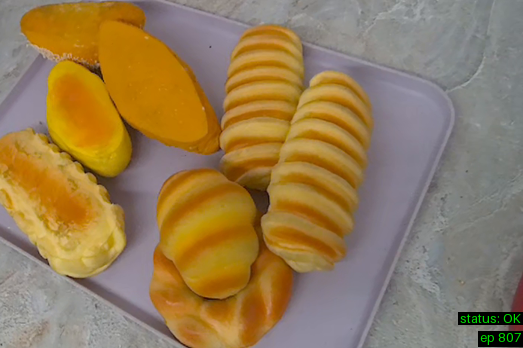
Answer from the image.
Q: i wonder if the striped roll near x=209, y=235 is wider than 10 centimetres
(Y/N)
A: N
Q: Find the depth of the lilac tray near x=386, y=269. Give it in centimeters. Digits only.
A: 36.6
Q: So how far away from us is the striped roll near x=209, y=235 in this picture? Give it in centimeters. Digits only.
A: 32.9
